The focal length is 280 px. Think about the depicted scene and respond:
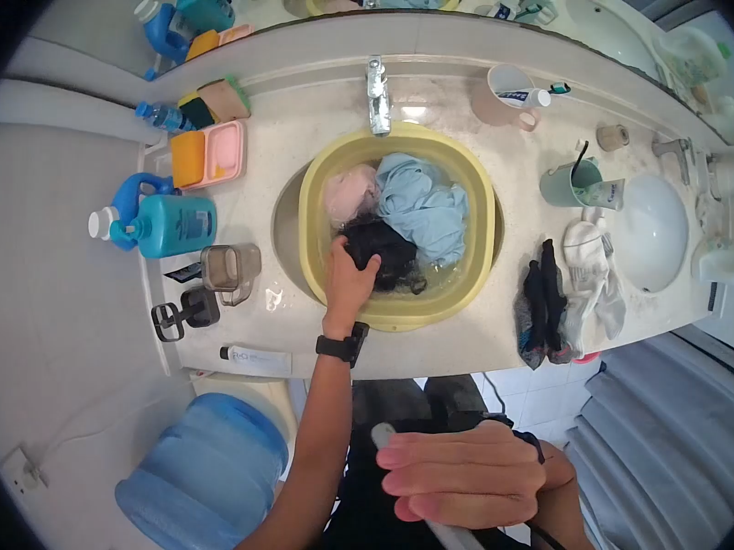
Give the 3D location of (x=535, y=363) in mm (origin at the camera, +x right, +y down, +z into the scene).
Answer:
(336, 176, 470)

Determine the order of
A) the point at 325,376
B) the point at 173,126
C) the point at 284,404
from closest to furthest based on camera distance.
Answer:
the point at 325,376 < the point at 173,126 < the point at 284,404

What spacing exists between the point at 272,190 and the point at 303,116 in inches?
5.87

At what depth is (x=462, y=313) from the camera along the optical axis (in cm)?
49.1

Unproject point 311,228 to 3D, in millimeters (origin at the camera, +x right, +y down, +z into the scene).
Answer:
(-100, -82, 493)

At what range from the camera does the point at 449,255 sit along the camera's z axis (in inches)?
20.24

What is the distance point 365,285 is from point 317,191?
201 mm

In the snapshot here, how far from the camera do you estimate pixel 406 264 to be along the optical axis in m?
0.53

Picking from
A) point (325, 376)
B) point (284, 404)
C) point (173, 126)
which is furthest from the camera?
point (284, 404)

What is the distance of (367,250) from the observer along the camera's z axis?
46.3 cm

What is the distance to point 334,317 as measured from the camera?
395 millimetres

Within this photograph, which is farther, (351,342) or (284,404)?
(284,404)

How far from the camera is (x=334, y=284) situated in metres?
0.42

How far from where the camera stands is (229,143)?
0.43 m

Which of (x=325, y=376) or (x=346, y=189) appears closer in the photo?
(x=325, y=376)

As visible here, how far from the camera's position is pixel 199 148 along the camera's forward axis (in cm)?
42.3

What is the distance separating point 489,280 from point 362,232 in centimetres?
24.4

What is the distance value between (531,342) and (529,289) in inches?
4.23

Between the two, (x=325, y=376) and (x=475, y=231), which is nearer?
(x=325, y=376)

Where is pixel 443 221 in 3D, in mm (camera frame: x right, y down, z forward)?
(136, -96, 482)

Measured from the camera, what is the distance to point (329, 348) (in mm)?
374

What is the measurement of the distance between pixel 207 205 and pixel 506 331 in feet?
2.01

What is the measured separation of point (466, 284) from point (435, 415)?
10.78 inches
